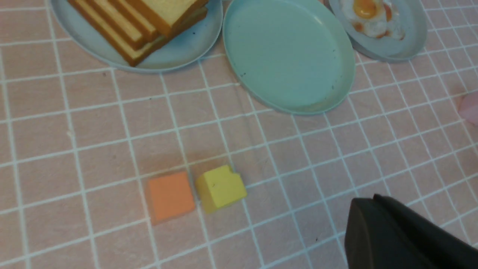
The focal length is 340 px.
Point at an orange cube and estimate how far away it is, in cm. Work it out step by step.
Pixel: (170, 200)
Endpoints: (164, 176), (174, 217)
Size in the image = sqrt((174 - 164)**2 + (217 - 176)**2) = 42 px
Real size ~ 3.7 cm
Depth = focal length * real size / size in the image = 340 * 3.7 / 42 = 30.0 cm
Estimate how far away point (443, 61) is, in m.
0.559
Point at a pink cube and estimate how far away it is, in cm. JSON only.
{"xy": [468, 107], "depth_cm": 51.4}
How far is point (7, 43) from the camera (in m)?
0.337
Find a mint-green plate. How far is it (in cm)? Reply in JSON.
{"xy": [289, 51], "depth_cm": 45.4}
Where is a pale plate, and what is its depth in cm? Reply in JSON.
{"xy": [191, 44], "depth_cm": 40.6}
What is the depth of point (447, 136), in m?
0.501
